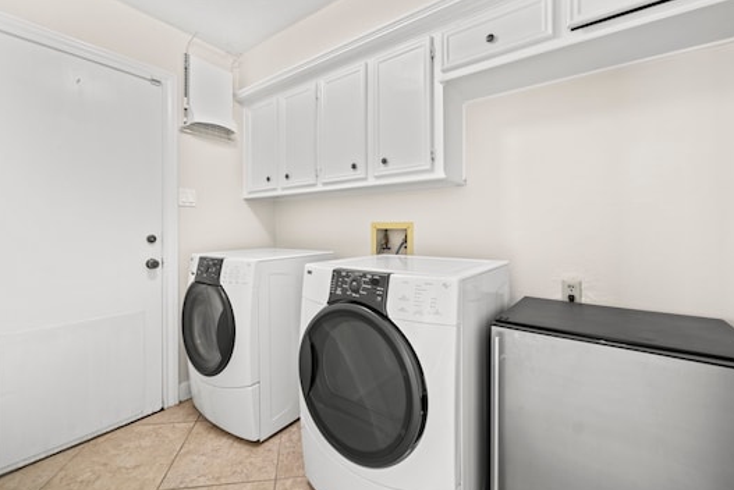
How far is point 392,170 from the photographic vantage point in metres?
1.75

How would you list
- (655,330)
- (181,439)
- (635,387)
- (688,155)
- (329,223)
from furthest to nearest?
(329,223) > (181,439) > (688,155) > (655,330) > (635,387)

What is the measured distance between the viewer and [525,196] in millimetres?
1678

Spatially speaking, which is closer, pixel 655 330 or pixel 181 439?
pixel 655 330

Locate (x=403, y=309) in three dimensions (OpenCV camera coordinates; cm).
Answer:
(11, 21, 113)

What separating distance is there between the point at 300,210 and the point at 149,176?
1063mm

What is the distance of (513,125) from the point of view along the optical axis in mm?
1699

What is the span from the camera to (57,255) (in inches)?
63.8

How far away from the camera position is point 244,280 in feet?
5.63

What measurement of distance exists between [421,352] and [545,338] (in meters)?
0.38

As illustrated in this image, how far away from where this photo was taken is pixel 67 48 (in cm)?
164

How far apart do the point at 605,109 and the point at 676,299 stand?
813 mm

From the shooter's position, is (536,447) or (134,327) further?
(134,327)

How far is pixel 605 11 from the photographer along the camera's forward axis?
121 cm

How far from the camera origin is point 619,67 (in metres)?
1.46

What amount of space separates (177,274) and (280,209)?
0.98m

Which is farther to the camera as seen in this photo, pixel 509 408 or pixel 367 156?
pixel 367 156

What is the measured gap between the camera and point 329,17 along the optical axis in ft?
7.12

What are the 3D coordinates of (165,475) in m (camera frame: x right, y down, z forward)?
(-0.96, 1.09, 1.52)

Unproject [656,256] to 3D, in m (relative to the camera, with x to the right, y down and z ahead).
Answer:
(1.13, 0.04, 1.42)

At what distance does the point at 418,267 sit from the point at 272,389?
1.12 meters

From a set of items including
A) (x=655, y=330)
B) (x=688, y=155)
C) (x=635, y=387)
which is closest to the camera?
(x=635, y=387)

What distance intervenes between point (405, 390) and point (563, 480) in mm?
511
